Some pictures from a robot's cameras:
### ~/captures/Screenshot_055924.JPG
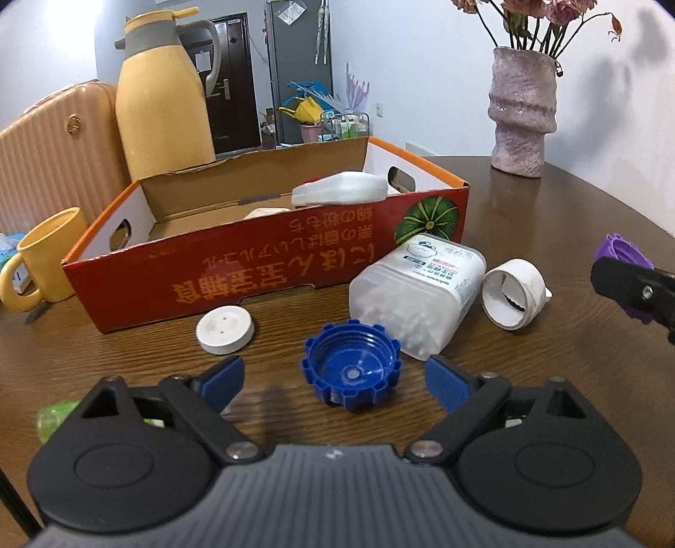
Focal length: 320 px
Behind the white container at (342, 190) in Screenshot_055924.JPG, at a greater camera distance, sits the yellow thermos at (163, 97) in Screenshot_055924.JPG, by 16.5cm.
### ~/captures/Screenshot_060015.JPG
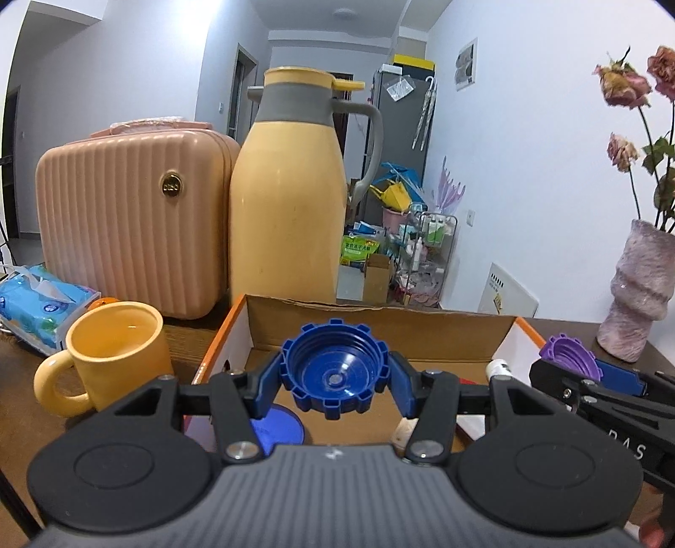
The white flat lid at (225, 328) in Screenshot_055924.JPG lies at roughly 20.1cm from the camera.
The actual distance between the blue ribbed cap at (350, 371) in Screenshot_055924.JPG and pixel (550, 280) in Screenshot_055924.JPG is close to 20.2cm.
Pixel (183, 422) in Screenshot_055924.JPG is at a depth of 6.9cm.
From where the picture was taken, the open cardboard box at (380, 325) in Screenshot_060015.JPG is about 33.8cm away.
